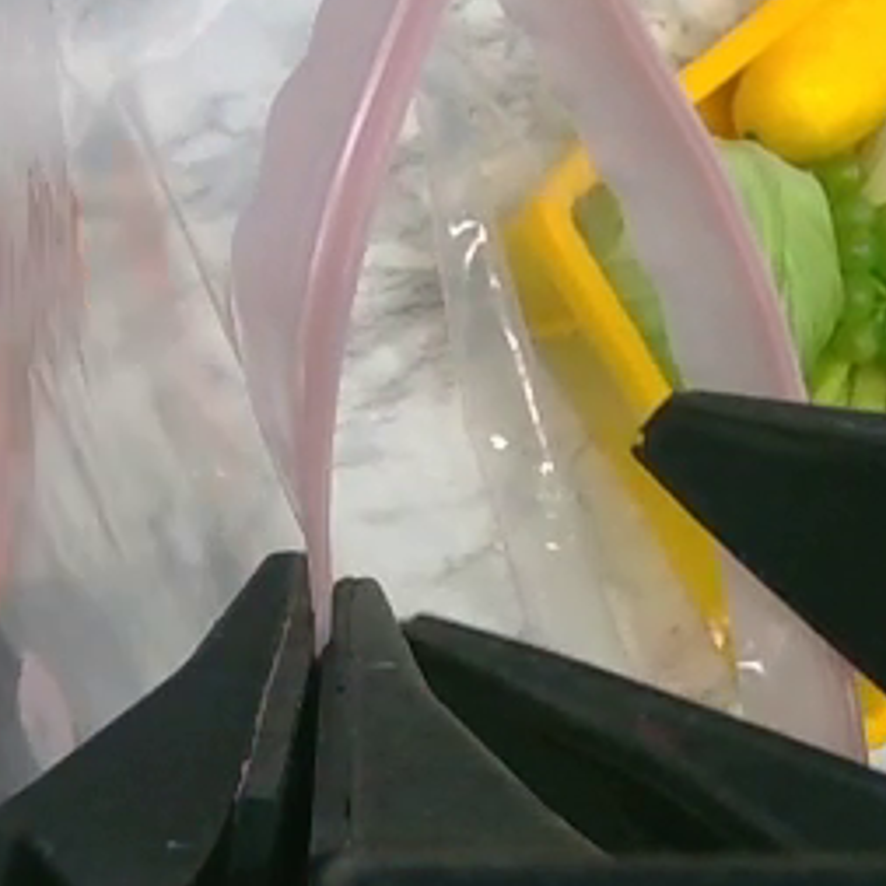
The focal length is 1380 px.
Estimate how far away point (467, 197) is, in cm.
50.2
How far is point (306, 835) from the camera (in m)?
0.09
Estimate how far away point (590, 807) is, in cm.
12.9
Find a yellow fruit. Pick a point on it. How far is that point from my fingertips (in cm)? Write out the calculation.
Where the fingertips would meet: pixel (314, 610), depth ≈ 14.9 cm
Yellow fruit: pixel (835, 71), depth ≈ 51.9 cm
Ahead = object depth - fingertip depth = 51.9 - 14.9 = 37.0 cm
Right of the fingertips ≈ 18.2 cm
Down from the fingertips ≈ -15.7 cm
Distance = √(ahead² + right² + down²) = √(37.0² + 18.2² + (-15.7)²) = 44.1 cm
